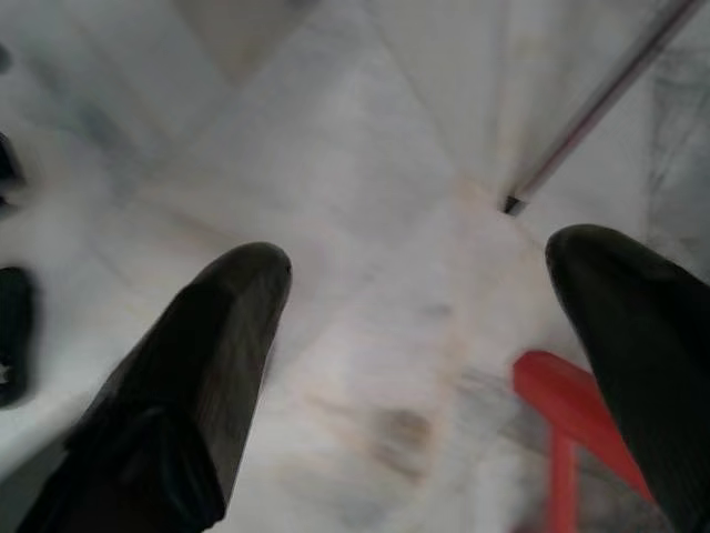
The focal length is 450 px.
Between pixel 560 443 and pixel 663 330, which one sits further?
pixel 560 443

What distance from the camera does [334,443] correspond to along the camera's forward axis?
0.680m

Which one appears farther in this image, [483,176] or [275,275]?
[483,176]

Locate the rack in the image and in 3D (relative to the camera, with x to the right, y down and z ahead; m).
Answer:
[599,106], at (0.266, -0.168, 0.490)

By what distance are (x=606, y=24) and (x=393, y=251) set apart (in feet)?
1.623

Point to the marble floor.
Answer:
[366, 167]

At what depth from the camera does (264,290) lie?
87 millimetres

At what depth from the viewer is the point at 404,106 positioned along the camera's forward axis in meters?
0.655

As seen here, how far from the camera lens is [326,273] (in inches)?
26.03

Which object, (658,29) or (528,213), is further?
(528,213)

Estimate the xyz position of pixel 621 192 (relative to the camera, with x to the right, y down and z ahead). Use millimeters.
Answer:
(422, -106, 714)

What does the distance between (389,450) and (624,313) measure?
677mm

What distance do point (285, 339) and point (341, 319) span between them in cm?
8.7

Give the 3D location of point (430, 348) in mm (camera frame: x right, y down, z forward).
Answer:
(113, 134, 682)

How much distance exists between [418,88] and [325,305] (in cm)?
34.5

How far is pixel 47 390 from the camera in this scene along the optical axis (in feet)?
2.114

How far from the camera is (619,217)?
714 mm

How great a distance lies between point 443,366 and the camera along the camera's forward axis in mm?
686

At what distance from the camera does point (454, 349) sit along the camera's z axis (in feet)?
2.248
